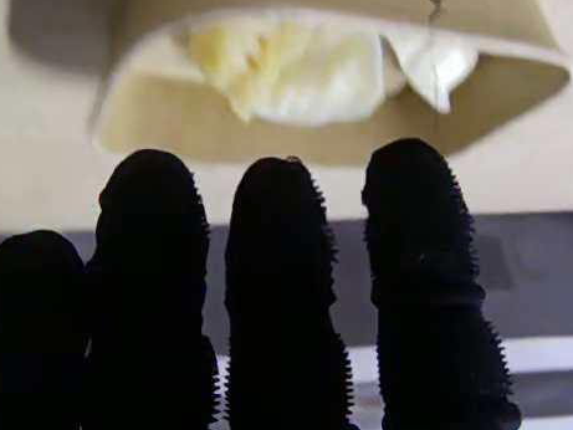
Query: Quick one: depth of pixel x=20, y=184 in centimeters?
Result: 40.0 centimetres
Query: i need the depth for pixel x=358, y=136
Measure in centimeters.
Result: 31.1 centimetres
Query: Tell me how far into the scene pixel x=158, y=141 sits, measured from the camera. Measure in centimeters.
Result: 26.7 centimetres
Query: Could you check if pixel x=501, y=172 is closer to the camera than 80 centimetres? True or false?
Result: true
